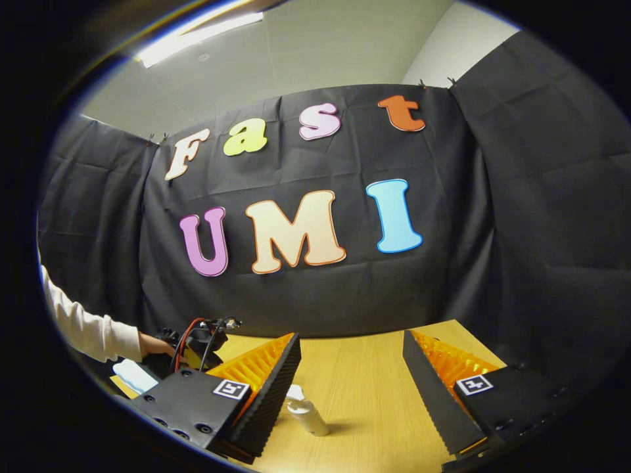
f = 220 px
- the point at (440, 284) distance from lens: 0.72 m
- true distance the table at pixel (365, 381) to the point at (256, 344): 0.52 m
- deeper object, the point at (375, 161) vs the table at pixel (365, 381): The point at (375, 161)
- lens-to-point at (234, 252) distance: 0.86 m
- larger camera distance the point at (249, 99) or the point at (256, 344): The point at (249, 99)
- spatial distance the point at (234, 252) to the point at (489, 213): 1.16 m
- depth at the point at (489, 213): 0.71 m
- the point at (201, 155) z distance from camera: 1.00 m
